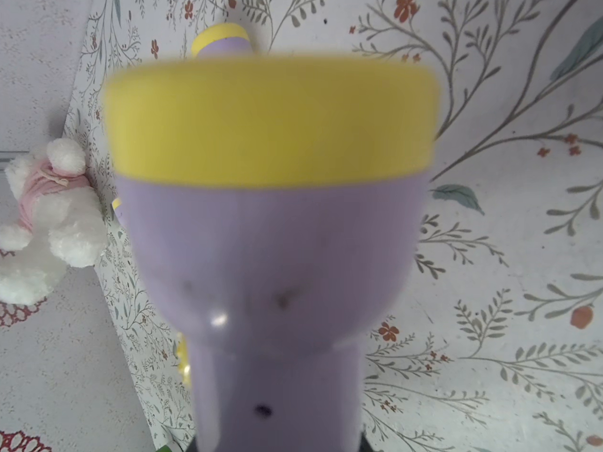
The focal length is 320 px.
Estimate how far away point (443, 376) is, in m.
0.207
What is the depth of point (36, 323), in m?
0.689
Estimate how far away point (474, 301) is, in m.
0.183
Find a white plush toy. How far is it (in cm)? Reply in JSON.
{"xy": [55, 237], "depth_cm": 45.3}
